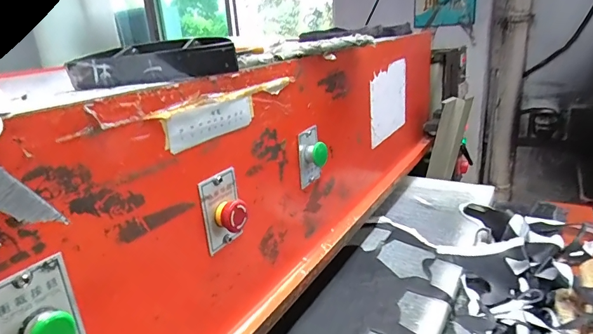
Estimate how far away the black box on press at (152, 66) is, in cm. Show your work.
Endpoints: (67, 74), (235, 51)
Actual size ≈ 18.7 cm
Size in pixels = √((235 − 67)² + (74 − 51)²) = 170 px
Focal length ≈ 410 px
Distance from the camera = focal length × actual size ÷ size in pixels = 410 × 18.7 ÷ 170 = 45.1 cm
